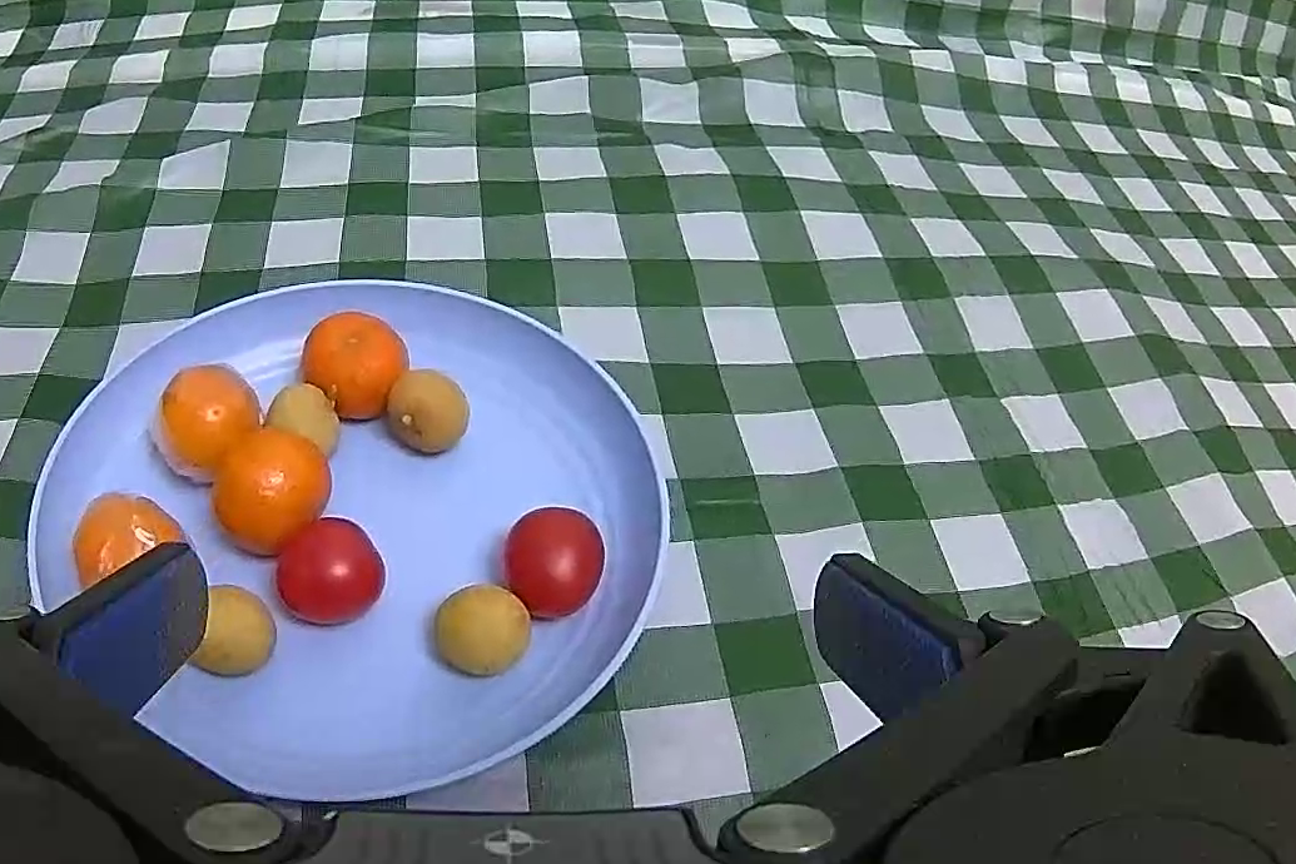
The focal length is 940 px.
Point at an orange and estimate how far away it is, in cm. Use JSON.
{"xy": [272, 482], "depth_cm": 26.5}
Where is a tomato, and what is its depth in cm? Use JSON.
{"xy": [551, 545], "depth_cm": 26.2}
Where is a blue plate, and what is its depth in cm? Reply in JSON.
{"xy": [356, 714], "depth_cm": 24.3}
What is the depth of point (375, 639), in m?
0.26
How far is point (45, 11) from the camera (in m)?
0.55
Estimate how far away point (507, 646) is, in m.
0.25
